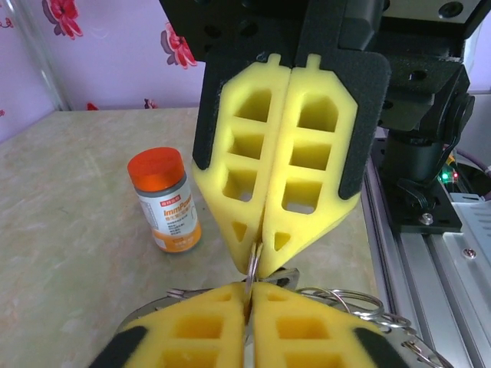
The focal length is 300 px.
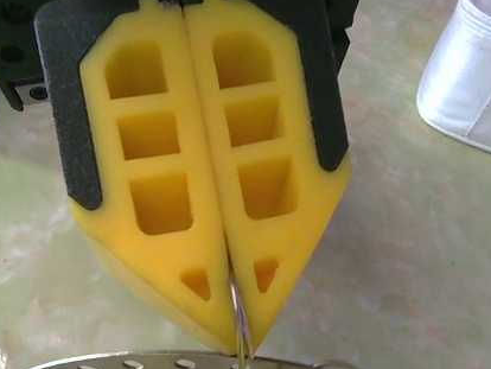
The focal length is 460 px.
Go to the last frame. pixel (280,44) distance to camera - 8.7 cm
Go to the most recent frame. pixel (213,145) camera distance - 8.3 cm
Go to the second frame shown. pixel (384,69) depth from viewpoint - 45.5 cm
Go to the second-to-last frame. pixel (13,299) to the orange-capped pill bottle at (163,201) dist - 18.9 cm
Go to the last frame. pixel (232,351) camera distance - 8.2 cm
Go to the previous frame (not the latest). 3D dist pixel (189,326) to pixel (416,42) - 11.5 cm
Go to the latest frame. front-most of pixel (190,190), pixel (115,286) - pixel (190,190)
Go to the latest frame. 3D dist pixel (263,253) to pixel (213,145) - 2.1 cm
